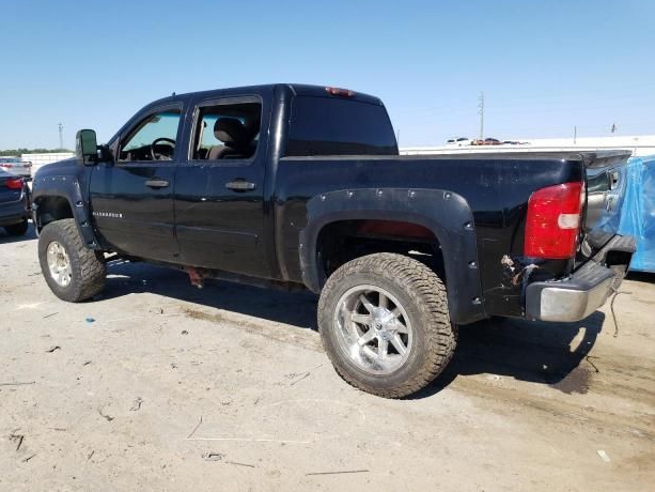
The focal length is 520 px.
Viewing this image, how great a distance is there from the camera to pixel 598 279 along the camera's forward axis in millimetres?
2778

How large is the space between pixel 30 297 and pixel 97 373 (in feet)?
8.79

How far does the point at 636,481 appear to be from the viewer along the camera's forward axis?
244 cm

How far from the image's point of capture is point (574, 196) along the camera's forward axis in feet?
8.31

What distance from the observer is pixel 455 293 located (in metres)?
2.89

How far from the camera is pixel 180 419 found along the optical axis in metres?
3.05

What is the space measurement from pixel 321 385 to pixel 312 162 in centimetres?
148

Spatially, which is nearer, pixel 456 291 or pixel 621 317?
pixel 456 291

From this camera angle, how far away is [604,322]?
186 inches

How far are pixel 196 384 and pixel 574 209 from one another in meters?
2.55

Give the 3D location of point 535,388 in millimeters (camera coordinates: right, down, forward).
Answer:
(1360, 931, 3423)

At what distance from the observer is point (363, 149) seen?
459cm

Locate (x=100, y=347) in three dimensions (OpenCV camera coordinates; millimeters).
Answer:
(-1838, 819, 4221)

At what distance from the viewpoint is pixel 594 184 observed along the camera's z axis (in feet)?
9.34

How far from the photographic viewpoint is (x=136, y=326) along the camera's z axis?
4718mm

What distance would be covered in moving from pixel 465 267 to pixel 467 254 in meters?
0.08

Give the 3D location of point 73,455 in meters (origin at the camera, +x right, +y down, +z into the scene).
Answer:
(-1.32, 1.08, 2.70)

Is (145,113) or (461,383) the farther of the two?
(145,113)

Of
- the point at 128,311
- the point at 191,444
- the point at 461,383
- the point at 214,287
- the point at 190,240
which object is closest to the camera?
the point at 191,444

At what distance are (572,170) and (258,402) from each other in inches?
87.2

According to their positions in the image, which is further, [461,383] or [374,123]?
[374,123]

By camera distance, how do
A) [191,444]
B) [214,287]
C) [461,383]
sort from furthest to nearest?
[214,287]
[461,383]
[191,444]

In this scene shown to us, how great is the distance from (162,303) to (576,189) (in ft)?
13.9
